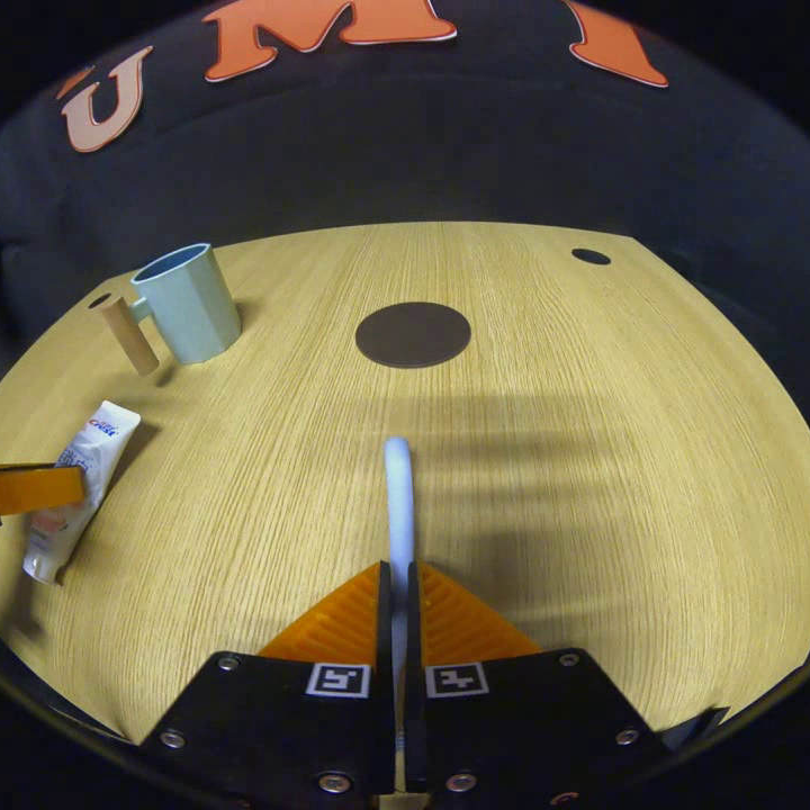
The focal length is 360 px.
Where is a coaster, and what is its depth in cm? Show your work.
Position in the image: (413, 333)
Opposite edges: (354, 335), (470, 335)
Size in the image = 470 - 354 = 116 px
Actual size ≈ 8.6 cm
Distance = focal length · actual size / size in the image = 360 · 8.6 / 116 = 26.7 cm
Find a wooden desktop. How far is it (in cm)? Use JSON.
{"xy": [592, 450], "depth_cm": 17.7}
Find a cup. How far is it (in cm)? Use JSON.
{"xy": [186, 304], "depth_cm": 22.2}
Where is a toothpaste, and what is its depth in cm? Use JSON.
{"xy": [101, 441], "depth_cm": 17.9}
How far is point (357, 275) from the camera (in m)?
0.34
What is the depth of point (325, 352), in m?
0.25
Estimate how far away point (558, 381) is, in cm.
21.4
